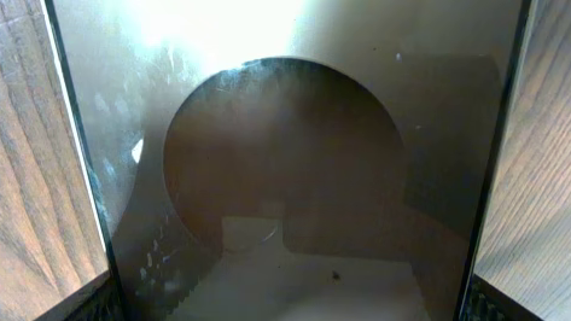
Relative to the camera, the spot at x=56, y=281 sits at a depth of 8.1 in.
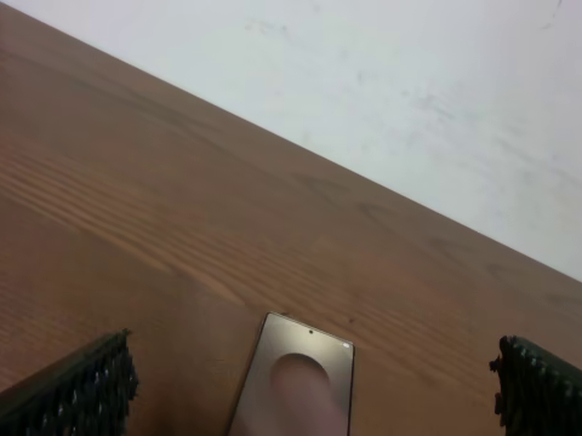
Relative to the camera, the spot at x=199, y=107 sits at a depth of 23.1 in.
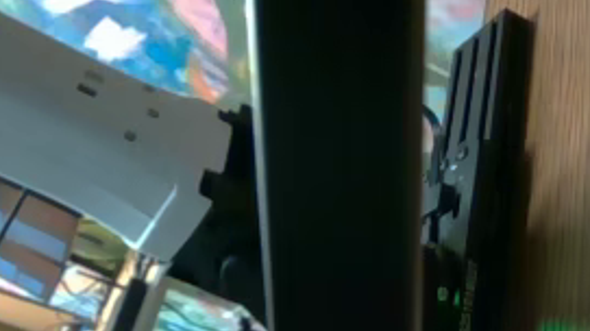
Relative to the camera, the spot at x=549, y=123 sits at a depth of 15.5 in.
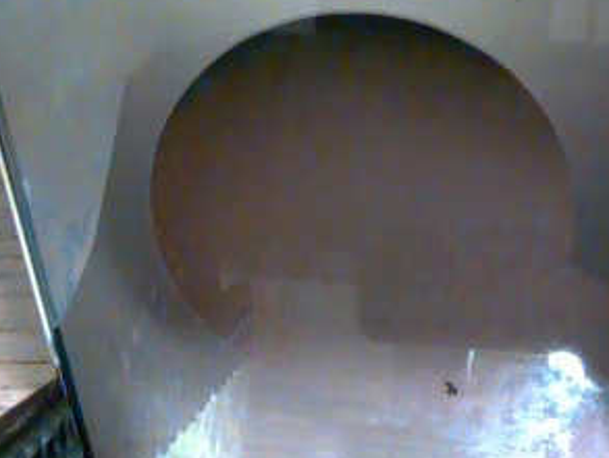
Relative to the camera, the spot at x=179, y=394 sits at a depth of 3.7 in.
